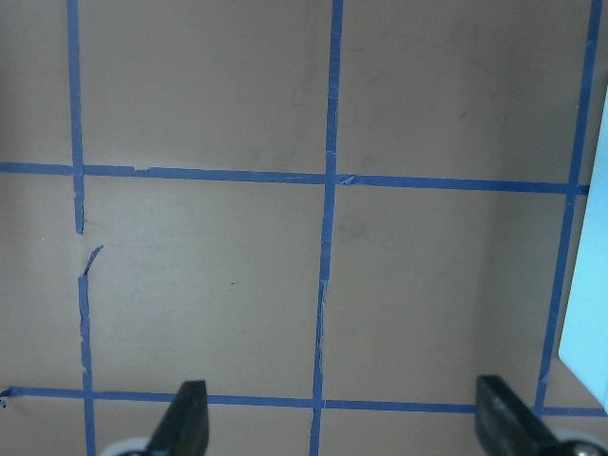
The point at (363, 26) is how far from the camera? Use centimetres. A rough figure will do.
Roughly 40 centimetres

what depth is the point at (152, 79) at
Use centimetres. A rough figure will do.
Roughly 41 centimetres

is the point at (523, 282) further away than 18 centimetres from cam
Yes

Depth-wise, how much farther is the point at (586, 108) than the point at (541, 427)? Use centimetres. A rough figure will do.
Roughly 30 centimetres

Find the depth of the point at (484, 417). Use centimetres. A rough figure will do.
Roughly 14 centimetres

What is the distance between the camera and the point at (522, 292)? Use centimetres. A rough figure will do.
Roughly 45 centimetres

